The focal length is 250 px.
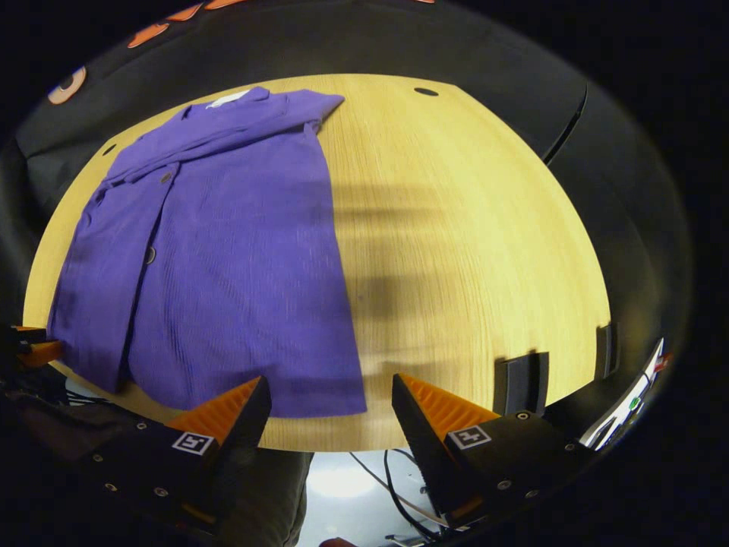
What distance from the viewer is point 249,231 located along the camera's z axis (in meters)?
0.182

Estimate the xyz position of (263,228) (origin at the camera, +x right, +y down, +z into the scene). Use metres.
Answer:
(-0.082, -0.043, 0.184)

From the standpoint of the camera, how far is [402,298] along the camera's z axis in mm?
176

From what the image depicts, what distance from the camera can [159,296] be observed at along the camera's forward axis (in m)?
0.150

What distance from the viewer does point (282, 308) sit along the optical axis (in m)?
0.161

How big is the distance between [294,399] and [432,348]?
0.104 m

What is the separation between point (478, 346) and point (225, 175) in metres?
0.296

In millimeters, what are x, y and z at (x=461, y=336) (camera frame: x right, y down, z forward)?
(74, 52, 168)

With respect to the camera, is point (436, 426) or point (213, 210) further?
point (213, 210)

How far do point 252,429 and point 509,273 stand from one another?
232 millimetres

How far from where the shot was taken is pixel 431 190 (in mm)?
225

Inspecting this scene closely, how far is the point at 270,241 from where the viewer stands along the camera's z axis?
180mm

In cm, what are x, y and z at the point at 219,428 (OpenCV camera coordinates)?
(-5.9, 7.7, 7.1)

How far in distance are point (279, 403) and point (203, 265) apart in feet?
0.444

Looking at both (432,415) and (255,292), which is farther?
(255,292)

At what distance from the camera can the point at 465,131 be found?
298 mm

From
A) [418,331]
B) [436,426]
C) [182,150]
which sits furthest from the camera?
[182,150]

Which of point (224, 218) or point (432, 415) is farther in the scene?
point (224, 218)

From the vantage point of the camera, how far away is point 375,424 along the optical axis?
0.138m

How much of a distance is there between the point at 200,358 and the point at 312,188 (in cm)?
18.6

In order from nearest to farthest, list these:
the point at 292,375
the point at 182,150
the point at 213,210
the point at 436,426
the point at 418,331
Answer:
the point at 436,426 < the point at 292,375 < the point at 418,331 < the point at 213,210 < the point at 182,150

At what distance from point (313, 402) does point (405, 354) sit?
0.073 meters

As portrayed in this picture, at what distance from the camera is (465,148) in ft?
0.893
